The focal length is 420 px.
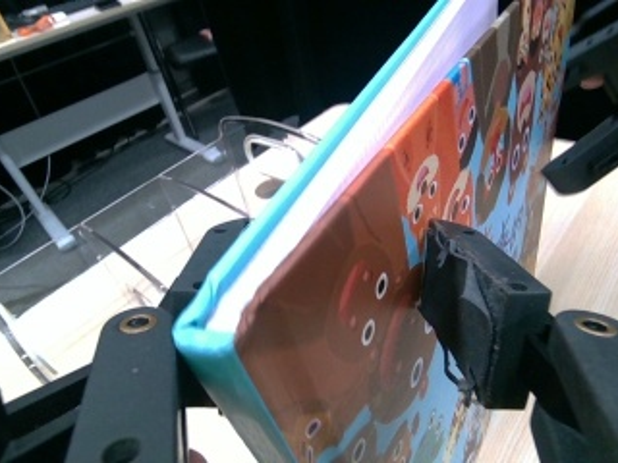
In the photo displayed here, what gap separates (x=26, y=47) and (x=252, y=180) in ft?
4.471

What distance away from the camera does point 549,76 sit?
0.715 ft

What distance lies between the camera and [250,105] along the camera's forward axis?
1673 mm

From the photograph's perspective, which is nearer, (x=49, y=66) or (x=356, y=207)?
(x=356, y=207)

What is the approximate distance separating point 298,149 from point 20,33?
149.5 centimetres

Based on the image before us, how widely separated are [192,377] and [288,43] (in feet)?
5.459

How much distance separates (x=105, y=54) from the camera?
200.8 centimetres

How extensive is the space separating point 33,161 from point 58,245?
2.004 metres

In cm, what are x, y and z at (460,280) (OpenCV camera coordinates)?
(3.2, 1.0, 8.8)

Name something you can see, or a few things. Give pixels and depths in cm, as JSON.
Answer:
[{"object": "cover", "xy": [358, 319], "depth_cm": 8.7}]

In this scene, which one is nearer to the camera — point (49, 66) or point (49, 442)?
point (49, 442)

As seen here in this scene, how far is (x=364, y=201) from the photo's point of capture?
0.263ft

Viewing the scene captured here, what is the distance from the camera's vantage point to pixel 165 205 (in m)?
0.394

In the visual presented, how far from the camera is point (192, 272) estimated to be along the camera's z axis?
0.080 meters

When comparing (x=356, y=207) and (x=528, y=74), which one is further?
(x=528, y=74)

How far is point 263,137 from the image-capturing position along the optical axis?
1.234 feet

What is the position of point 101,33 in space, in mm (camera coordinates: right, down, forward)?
(-986, -941, 1966)

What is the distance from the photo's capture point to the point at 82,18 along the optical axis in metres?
1.461
